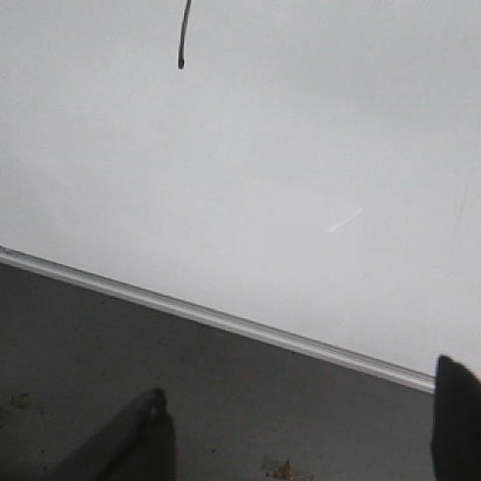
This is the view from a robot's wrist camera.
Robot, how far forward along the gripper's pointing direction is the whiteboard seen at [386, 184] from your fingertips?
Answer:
approx. 27.1 cm
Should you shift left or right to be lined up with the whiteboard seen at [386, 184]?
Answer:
right
